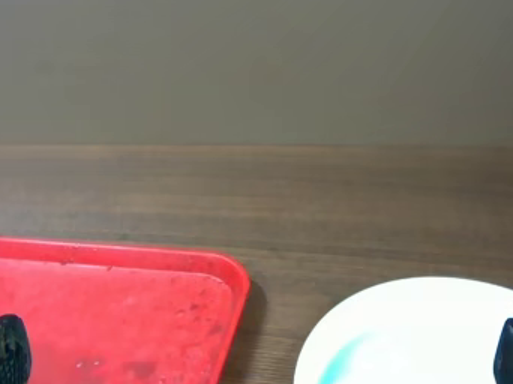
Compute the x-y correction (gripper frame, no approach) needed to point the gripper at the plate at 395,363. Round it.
8 cm to the right / 17 cm down
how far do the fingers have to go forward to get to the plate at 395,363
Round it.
15 cm
